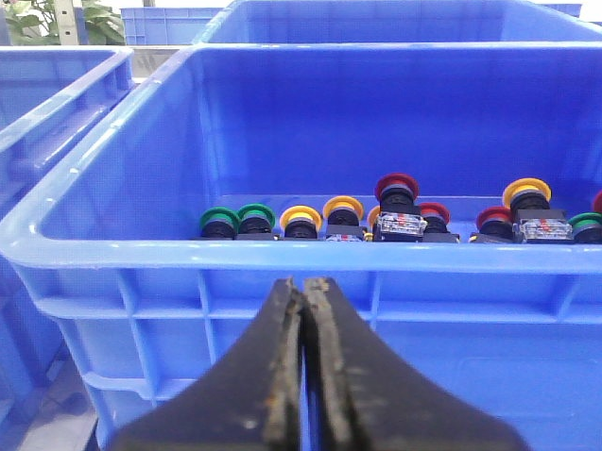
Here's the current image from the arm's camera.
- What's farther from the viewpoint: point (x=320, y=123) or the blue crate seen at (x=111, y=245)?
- Point (x=320, y=123).
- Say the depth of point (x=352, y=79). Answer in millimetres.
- 427 mm.
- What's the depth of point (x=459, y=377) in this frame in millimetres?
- 210 mm.
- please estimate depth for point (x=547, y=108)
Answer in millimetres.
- 446 mm.
